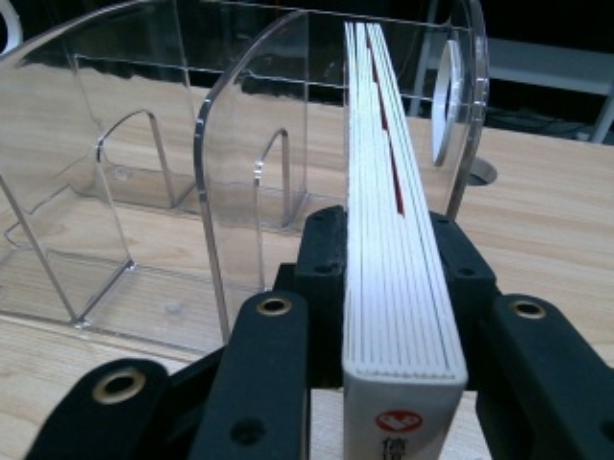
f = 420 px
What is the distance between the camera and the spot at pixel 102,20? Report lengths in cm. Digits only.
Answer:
19.5
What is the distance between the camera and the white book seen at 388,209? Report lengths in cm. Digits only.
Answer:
8.8
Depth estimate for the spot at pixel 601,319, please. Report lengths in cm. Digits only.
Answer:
21.8
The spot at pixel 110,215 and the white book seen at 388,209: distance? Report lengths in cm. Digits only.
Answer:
17.9
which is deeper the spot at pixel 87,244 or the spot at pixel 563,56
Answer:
spot at pixel 563,56
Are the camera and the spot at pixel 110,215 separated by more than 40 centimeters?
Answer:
No
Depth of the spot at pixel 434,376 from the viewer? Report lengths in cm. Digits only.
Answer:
6.1
